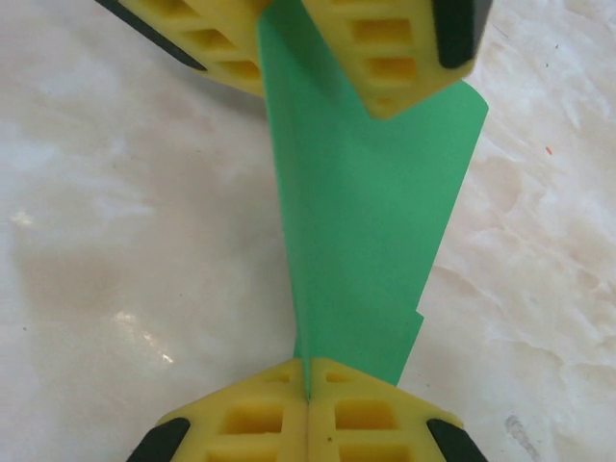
In the approach direction, what's the distance between the fingertips and the green paper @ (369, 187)? No need to be exact. approx. 0.05 meters
Looking at the image, does the green paper sit to the right of the end effector? Return a boolean. true
up or down in the cam view to aim at the green paper up
